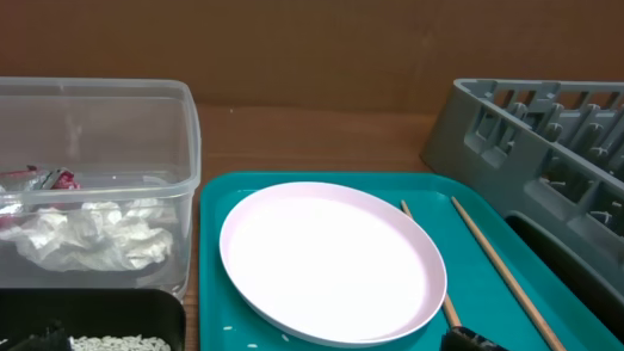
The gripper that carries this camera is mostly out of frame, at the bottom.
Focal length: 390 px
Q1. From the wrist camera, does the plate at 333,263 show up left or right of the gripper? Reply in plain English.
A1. In this image, the plate at 333,263 sits on the gripper's right.

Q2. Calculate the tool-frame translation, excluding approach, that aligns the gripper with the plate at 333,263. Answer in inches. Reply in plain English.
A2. To line the gripper up with the plate at 333,263 in its own frame, it should move 2.6 in right and 4.7 in down.

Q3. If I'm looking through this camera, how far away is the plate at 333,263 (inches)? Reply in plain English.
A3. The distance from the camera to the plate at 333,263 is 13.1 in.

